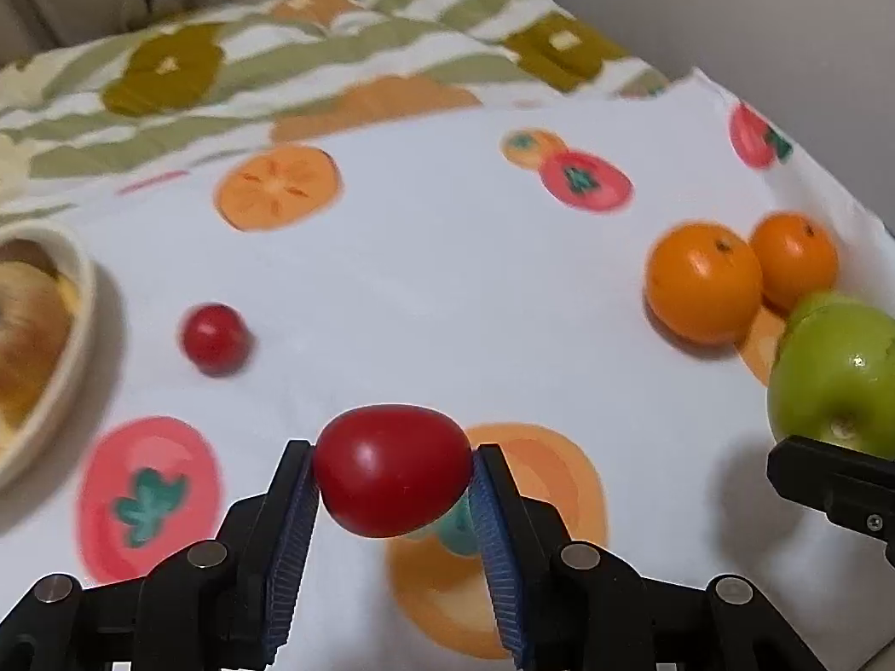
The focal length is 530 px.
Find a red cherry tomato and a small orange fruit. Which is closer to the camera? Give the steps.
Red cherry tomato: pixel (390, 469), depth ≈ 10.4 cm
Small orange fruit: pixel (703, 280), depth ≈ 20.4 cm
Compare the depths: 10.4 < 20.4
Answer: red cherry tomato
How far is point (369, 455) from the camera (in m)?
0.105
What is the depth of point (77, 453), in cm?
21.9
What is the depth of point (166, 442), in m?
0.221
